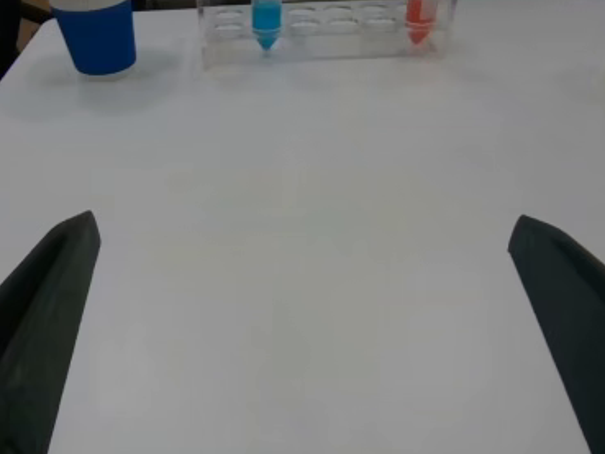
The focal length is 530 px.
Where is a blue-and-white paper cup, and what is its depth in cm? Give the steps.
Location: (81, 0)
Endpoints: (58, 20), (131, 14)
Apparent size = sqrt((131 - 58)^2 + (20 - 14)^2) = 73 px
True size: about 6.4 cm
Distance = focal length * true size / apparent size = 530 * 6.4 / 73 = 46.5 cm
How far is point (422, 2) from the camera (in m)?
0.49
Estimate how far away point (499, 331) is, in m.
0.28
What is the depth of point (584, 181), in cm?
36.7
